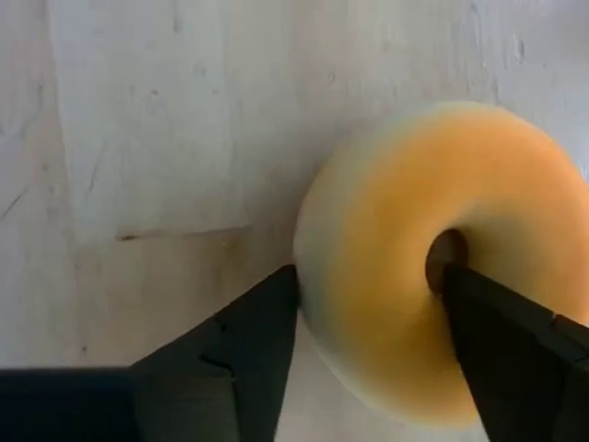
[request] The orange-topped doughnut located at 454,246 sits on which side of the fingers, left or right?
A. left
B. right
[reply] B
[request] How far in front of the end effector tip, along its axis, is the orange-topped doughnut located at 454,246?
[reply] 0.6 centimetres
